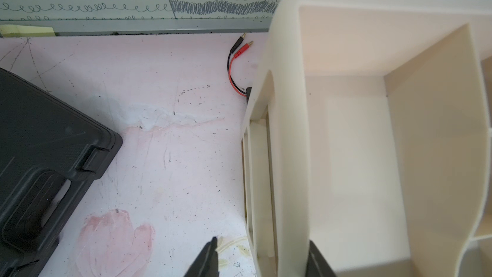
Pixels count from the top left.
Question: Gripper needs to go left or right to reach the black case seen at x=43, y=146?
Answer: left

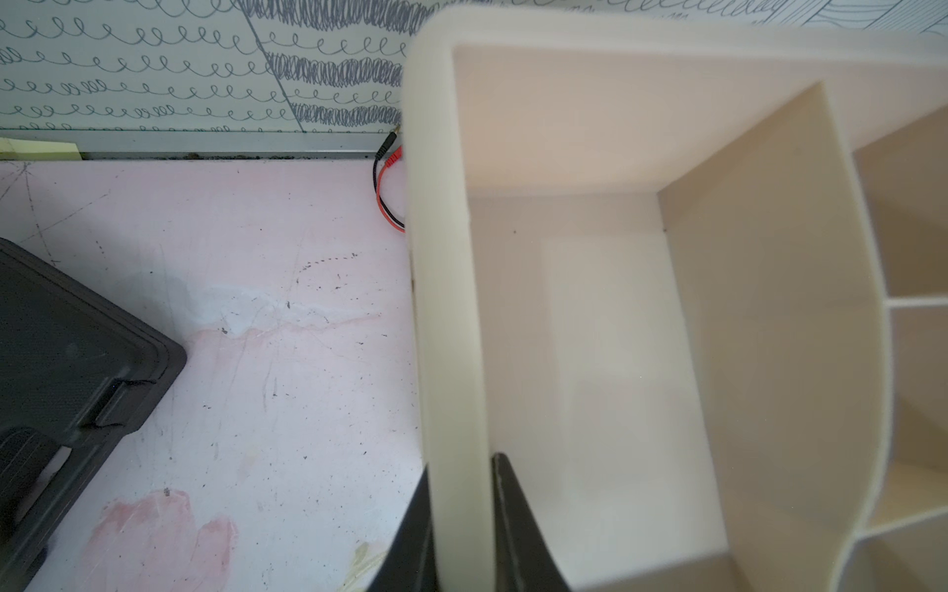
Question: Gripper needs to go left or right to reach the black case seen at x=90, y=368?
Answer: left

